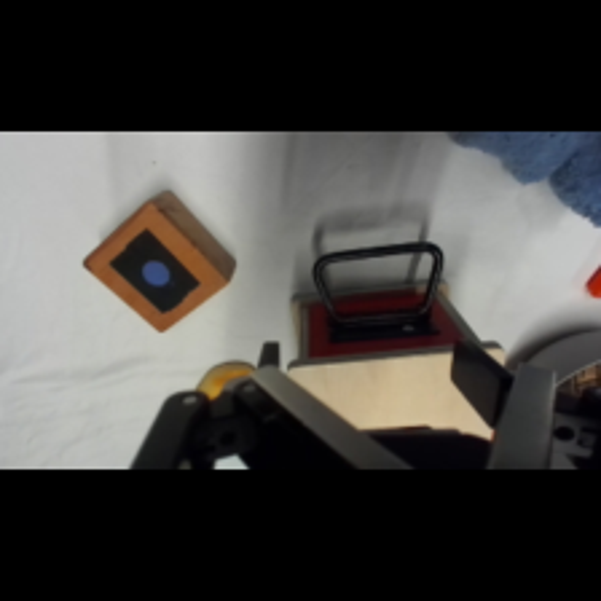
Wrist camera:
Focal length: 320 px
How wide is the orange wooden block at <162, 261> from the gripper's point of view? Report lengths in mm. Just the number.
94

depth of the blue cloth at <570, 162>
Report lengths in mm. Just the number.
224

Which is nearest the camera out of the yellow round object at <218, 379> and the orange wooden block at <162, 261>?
orange wooden block

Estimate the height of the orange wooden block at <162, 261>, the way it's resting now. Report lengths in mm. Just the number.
38

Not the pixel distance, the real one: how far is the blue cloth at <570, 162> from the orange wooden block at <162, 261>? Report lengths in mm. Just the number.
313

